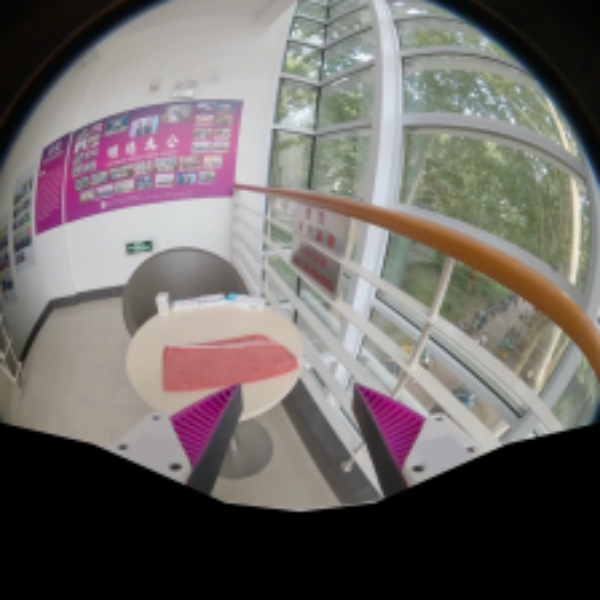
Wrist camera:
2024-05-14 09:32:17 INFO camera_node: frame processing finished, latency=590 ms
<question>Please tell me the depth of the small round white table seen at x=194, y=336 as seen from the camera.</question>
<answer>71.6 cm.</answer>
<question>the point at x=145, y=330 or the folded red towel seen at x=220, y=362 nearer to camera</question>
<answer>The folded red towel seen at x=220, y=362.</answer>
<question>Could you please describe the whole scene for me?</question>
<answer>A small round table with a red cloth and a few small items on it stands beside a grey chair, next to a railing and tall windows. A purple poster with many photos hangs on the white wall, and trees can be seen outside. Two gripper fingers with purple ridged pads reach in from the bottom of the view.</answer>
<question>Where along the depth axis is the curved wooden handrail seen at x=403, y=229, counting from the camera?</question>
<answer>47.7 cm.</answer>
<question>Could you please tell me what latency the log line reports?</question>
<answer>590 ms</answer>
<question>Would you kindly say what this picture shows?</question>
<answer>It shows a wide-angle view from a gripper facing a small round table with a red cloth on it, beside a railing and large windows.</answer>
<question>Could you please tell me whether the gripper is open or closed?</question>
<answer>The gripper is open.</answer>
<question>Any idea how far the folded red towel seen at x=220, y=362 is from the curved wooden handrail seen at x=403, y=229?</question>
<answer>57.4 cm.</answer>
